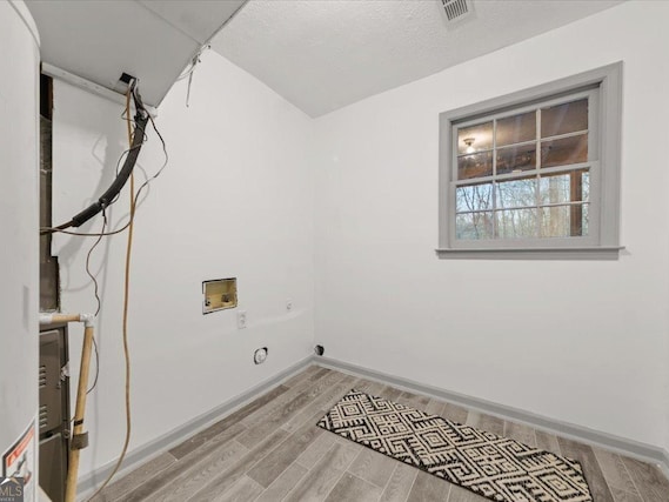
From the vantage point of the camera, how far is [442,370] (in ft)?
6.57

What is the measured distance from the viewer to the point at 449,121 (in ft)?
6.54

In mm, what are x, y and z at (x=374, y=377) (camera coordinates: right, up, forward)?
(330, -1066, 2277)

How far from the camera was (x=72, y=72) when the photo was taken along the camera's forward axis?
1069 mm

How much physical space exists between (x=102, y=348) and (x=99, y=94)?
1.17 metres

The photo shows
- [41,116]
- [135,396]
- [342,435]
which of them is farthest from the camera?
[342,435]

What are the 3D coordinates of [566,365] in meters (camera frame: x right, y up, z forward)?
(1.35, -0.67, 1.63)

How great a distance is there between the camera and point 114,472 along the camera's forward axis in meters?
1.20

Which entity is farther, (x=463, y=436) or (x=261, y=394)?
(x=261, y=394)

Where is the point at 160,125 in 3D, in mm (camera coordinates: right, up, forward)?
(-954, 688, 1435)

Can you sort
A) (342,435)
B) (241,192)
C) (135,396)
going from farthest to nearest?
(241,192)
(342,435)
(135,396)

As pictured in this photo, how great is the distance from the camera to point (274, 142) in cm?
219

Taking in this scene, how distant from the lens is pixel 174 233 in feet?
4.93

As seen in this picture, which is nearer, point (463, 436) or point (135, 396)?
point (135, 396)

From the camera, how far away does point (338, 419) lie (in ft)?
5.66

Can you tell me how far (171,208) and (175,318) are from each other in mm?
621

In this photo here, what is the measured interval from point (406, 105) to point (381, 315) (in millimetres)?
1700

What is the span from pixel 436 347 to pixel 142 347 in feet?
6.20

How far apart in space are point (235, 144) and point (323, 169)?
0.92m

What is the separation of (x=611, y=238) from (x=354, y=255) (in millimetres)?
1596

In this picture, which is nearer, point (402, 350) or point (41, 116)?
point (41, 116)

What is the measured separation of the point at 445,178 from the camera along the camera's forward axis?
2.00m

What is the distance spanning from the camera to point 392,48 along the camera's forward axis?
1.76m
